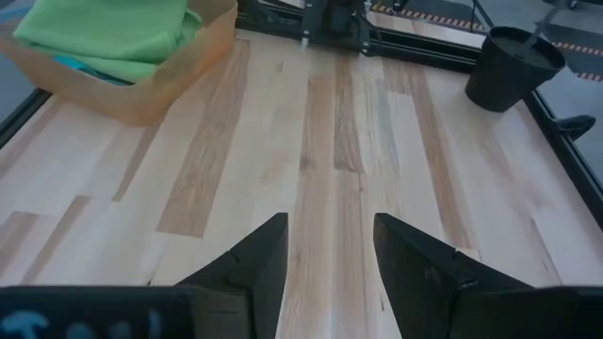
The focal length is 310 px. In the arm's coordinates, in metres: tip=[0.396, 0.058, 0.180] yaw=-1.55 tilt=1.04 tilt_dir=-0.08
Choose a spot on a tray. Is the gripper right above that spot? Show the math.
Tray: at (160, 85)
Where the gripper would land: (273, 333)
Offset right in the image: about -0.154 m
Offset up in the image: about 0.246 m
Image right, in the arm's axes = (cos(yaw), sin(yaw)) = (cos(-1.55), sin(-1.55)) = (0.021, -1.000)
Image up, in the arm's axes = (-sin(yaw), cos(yaw)) = (1.000, 0.021)
Move = offset right * image right + offset up * image up = -0.154 * (0.021, -1.000) + 0.246 * (1.000, 0.021) = (0.243, 0.159) m
New position = tip + move = (0.396, 0.058) + (0.243, 0.159) = (0.639, 0.217) m
Length of the move = sqrt(0.243^2 + 0.159^2) = 0.290 m
Lined up (within 0.02 m)? 0.290 >= 0.02, so no
